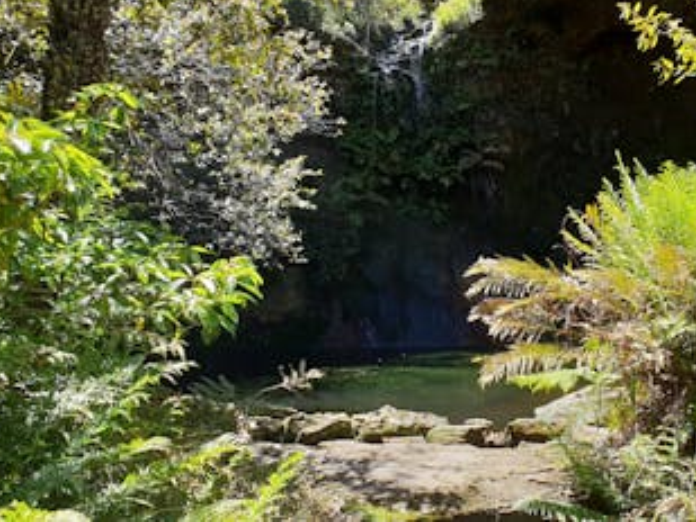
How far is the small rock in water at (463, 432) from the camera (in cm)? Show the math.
Endpoints: (428, 430), (488, 432)
True size ≈ 35.9 cm
Size in the image = √((488 − 428)² + (432 − 430)²) = 60 px
Focal length ≈ 890 px
Depth = focal length × true size / size in the image = 890 × 35.9 / 60 = 532.5 cm
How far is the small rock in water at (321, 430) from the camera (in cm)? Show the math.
Endpoints: (296, 434), (352, 423)
True size ≈ 34.8 cm
Size in the image = √((352 − 296)² + (434 − 423)²) = 57 px
Depth = focal length × true size / size in the image = 890 × 34.8 / 57 = 543.4 cm
